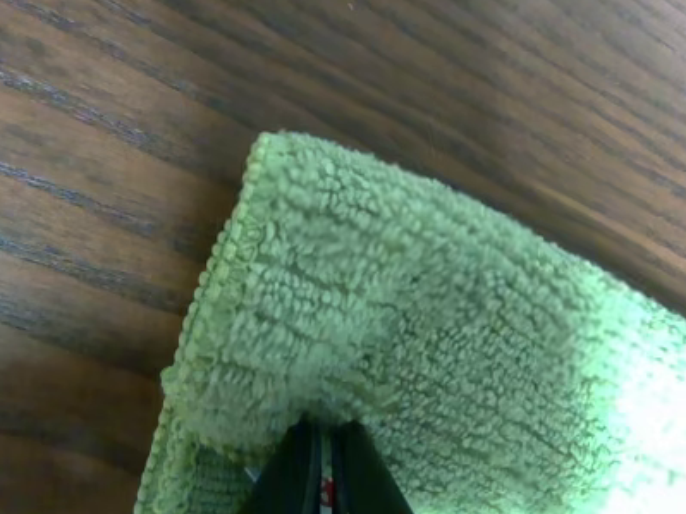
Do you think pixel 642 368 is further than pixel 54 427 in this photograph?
Yes

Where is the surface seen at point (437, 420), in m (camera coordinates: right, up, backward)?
(0.017, -0.029, -0.100)

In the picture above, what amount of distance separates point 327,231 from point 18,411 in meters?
0.05

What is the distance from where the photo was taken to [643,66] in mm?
137

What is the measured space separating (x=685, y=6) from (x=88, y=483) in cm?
17.0

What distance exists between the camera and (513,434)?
10.5 centimetres

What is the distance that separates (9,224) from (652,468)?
0.13 m

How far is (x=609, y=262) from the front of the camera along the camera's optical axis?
0.13m

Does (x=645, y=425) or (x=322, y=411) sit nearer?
(x=322, y=411)

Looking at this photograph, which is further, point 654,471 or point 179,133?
point 654,471

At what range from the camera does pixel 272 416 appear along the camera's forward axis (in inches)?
3.49

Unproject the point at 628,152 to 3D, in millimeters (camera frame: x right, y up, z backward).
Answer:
(68, 25, -135)

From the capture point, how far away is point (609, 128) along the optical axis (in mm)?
132

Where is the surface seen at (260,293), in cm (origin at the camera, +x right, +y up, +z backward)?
(-1.3, -0.5, -8.5)

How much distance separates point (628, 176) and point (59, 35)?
123 millimetres

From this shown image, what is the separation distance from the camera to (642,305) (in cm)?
11.6

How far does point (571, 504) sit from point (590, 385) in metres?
0.03

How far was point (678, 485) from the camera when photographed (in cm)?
12.4

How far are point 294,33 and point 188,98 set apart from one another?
2.3cm

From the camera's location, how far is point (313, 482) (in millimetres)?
74

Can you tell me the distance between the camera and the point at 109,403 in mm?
86
